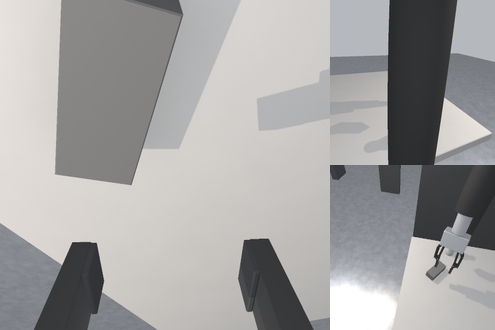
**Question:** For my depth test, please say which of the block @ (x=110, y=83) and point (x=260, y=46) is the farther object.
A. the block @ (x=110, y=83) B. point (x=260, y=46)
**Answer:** B

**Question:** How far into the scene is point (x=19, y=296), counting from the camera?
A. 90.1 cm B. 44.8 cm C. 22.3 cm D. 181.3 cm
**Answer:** D

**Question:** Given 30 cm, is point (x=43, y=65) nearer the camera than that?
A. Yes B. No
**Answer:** A

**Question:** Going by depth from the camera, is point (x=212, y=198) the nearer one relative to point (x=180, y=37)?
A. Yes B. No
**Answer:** B

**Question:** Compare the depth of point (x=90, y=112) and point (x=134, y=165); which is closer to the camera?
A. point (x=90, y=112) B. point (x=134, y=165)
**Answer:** A

